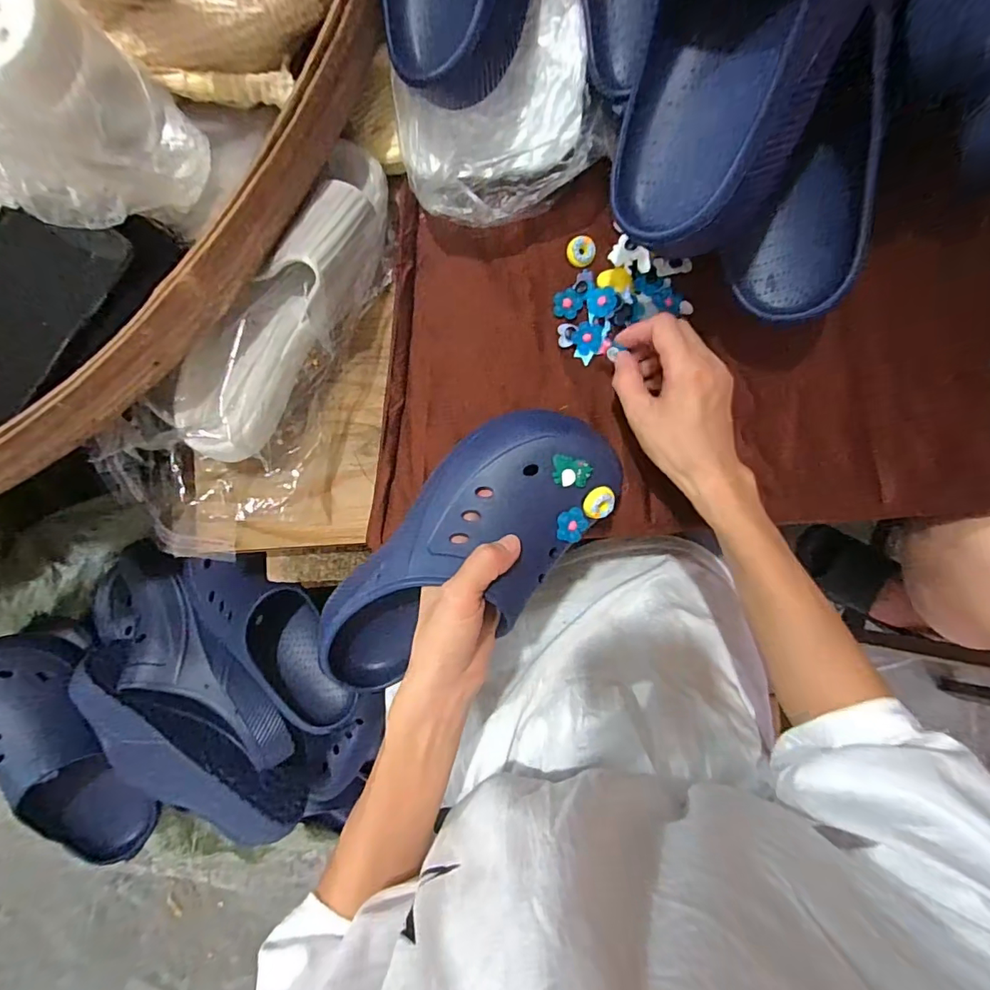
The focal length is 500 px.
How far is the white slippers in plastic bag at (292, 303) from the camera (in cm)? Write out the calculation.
Opposite edges: (386, 178), (192, 450)
True size ≈ 25.3 cm
Apparent size = sqrt((386 - 192)^2 + (450 - 178)^2) = 334 px
Distance from the camera = focal length * true size / apparent size = 500 * 25.3 / 334 = 37.9 cm
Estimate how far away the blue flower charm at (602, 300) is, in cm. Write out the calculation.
Opposite edges: (586, 302), (618, 302)
True size ≈ 2.7 cm
Apparent size = 618 - 586 = 32 px
Distance from the camera = focal length * true size / apparent size = 500 * 2.7 / 32 = 42.2 cm
